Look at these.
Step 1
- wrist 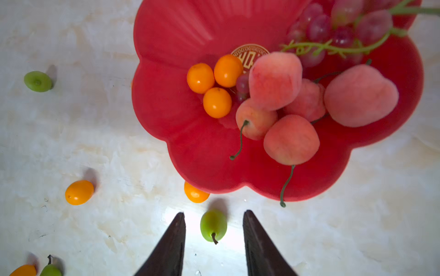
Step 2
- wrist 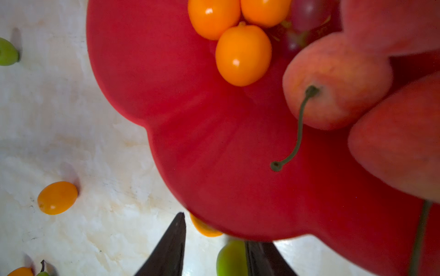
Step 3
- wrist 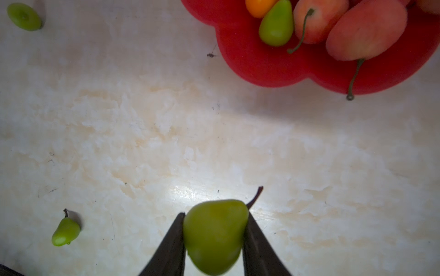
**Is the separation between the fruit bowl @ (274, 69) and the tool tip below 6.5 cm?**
Nope.

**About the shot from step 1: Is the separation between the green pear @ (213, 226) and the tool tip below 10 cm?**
Yep.

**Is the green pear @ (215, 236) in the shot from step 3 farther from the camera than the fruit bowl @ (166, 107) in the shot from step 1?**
Nope.

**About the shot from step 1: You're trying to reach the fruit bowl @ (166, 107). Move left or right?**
Left.

